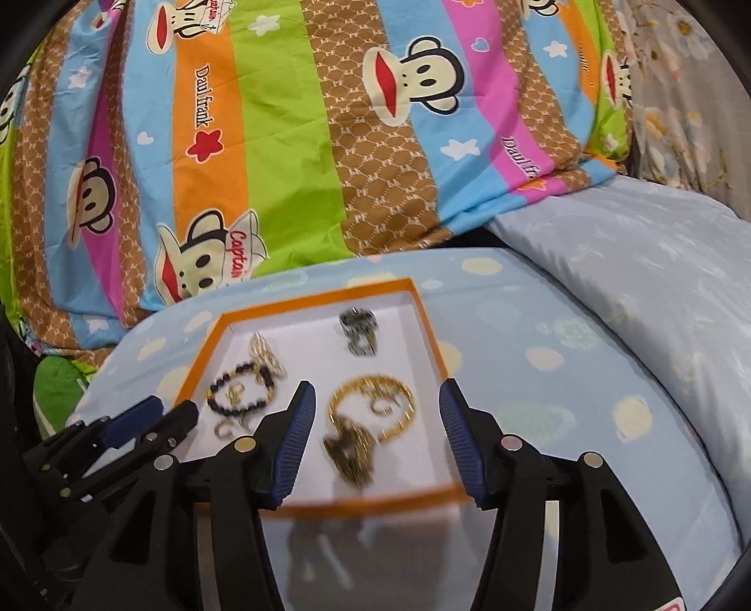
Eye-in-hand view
The small charm located at (358, 323): how wide? Give it in centimeters.
2.9
What distance is the small charm located at (358, 323) from the camera at? Give it in centimeters.
26.1
